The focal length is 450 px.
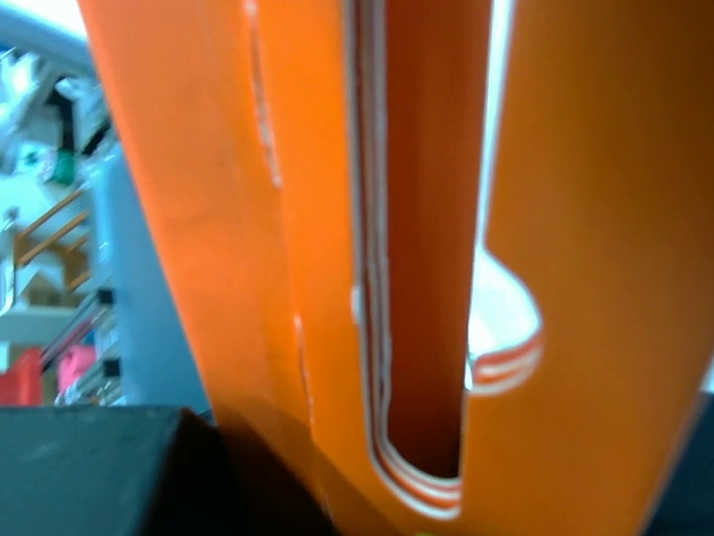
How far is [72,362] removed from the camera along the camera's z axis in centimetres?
74.2

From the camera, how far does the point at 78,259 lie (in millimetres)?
1309

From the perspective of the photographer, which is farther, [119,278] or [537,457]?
[119,278]

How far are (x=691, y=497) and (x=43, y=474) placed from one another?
44mm

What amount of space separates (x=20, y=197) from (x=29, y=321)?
1.280 ft

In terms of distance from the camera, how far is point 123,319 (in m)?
0.690

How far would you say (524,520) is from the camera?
0.100 feet

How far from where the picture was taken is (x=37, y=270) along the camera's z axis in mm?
1295

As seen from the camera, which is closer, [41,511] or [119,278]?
[41,511]

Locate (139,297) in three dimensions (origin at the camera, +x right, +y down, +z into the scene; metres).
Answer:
(-0.321, 0.044, 0.665)

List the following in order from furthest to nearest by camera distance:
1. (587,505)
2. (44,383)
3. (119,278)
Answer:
(44,383) > (119,278) > (587,505)

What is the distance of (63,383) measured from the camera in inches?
29.90

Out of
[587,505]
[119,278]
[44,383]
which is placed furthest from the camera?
[44,383]

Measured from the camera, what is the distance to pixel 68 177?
2.773 ft

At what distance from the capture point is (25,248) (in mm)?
1260

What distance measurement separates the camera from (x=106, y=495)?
3.0cm

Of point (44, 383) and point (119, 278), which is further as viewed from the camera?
point (44, 383)

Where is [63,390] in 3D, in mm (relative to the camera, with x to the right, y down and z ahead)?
(-492, 206, 751)

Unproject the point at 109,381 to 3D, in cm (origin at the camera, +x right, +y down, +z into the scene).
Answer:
(-36.1, 16.6, 65.6)

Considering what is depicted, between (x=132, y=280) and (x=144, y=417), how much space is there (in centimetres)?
72.9
